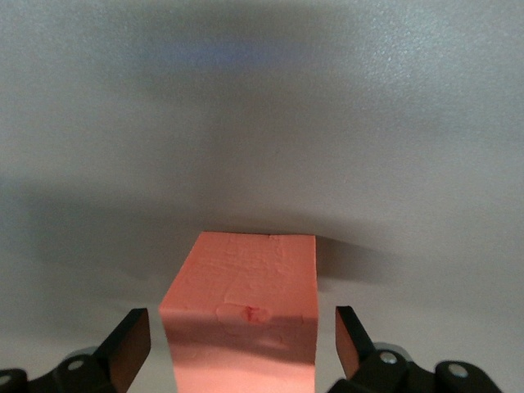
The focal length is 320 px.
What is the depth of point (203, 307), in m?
0.12
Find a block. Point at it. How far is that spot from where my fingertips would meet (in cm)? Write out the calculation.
Where the fingertips would meet: pixel (243, 313), depth ≈ 16.4 cm
Block: pixel (239, 307), depth ≈ 12.3 cm
Ahead = object depth − fingertip depth = 12.3 − 16.4 = -4.1 cm
Right of the fingertips ≈ 0.1 cm
Down from the fingertips ≈ -1.7 cm
Straight-line distance = √(ahead² + right² + down²) = √((-4.1)² + 0.1² + (-1.7)²) = 4.4 cm
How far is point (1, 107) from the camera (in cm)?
15.9
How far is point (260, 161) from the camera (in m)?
0.16
